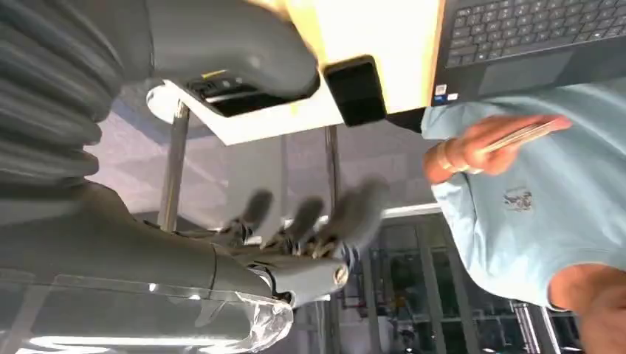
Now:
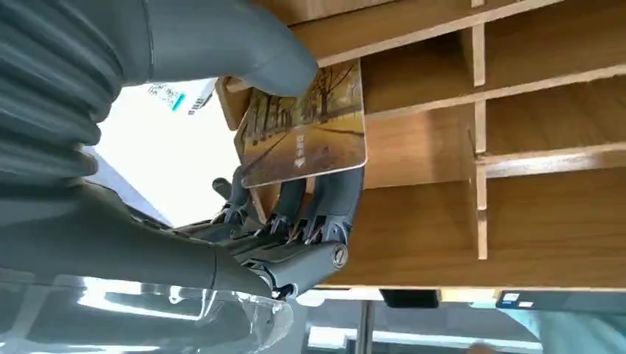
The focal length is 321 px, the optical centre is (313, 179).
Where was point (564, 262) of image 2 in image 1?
out of view
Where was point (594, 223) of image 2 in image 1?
out of view
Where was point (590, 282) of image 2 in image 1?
out of view
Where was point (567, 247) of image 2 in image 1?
out of view
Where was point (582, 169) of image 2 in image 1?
out of view
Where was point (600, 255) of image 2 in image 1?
out of view
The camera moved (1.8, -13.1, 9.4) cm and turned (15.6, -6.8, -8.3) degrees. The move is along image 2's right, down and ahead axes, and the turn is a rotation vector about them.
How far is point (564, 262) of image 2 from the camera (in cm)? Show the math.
In image 1: out of view, so can't triangulate
Estimated depth ~ 13.4 cm
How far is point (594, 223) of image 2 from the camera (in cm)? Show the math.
In image 1: out of view, so can't triangulate
Estimated depth ~ 14.1 cm
